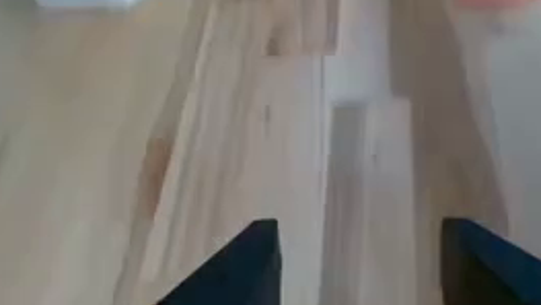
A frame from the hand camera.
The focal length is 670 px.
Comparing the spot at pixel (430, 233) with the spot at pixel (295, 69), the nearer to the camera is the spot at pixel (430, 233).
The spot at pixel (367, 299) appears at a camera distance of 0.300 m.
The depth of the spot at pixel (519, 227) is 0.309 m.
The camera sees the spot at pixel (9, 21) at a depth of 0.481 m.
